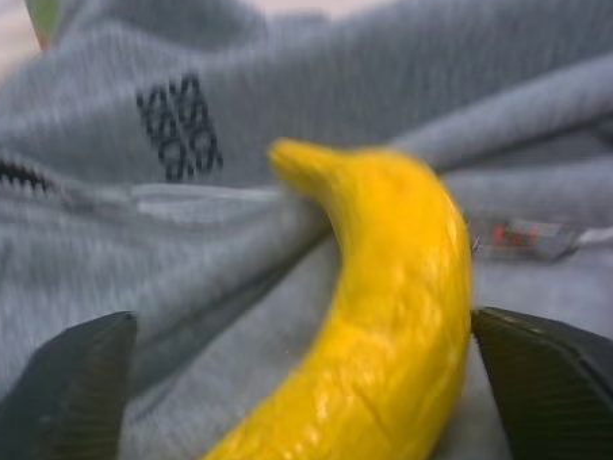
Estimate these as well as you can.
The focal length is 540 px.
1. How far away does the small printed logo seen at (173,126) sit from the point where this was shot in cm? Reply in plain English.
Roughly 17.0 cm from the viewpoint.
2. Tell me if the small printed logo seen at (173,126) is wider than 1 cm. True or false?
True
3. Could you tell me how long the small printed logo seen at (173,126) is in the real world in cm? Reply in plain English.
Estimated 3.1 cm.
